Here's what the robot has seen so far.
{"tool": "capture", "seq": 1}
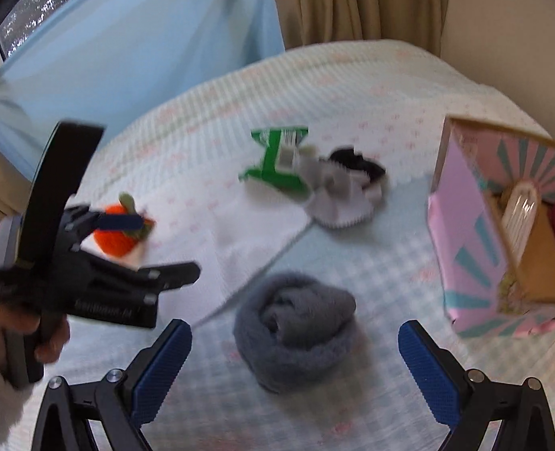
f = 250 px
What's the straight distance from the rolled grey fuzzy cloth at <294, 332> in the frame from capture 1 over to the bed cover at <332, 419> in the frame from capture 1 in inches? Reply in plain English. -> I get 3.6 in.
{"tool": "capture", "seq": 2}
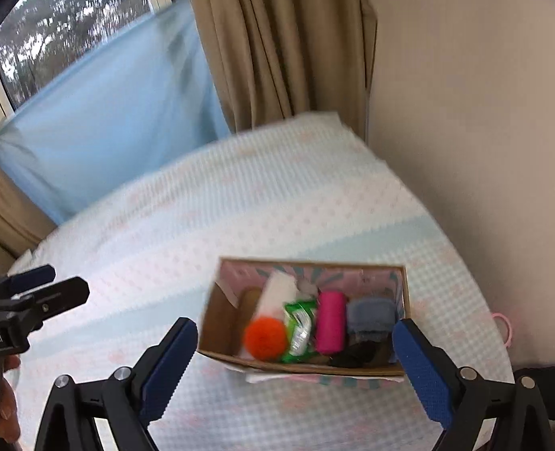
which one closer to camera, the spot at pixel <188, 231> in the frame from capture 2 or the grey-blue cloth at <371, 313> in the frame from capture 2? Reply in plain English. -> The grey-blue cloth at <371, 313> in the frame from capture 2 sits closer.
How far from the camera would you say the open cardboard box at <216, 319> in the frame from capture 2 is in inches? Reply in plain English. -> Its depth is about 15.2 in.
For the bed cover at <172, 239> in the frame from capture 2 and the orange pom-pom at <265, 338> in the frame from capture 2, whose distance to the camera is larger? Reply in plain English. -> That would be the bed cover.
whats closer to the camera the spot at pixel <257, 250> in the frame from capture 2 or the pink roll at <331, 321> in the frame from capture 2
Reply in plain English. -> The pink roll at <331, 321> in the frame from capture 2 is nearer.
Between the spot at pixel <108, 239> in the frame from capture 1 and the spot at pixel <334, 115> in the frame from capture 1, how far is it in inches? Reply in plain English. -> It's about 14.8 in.
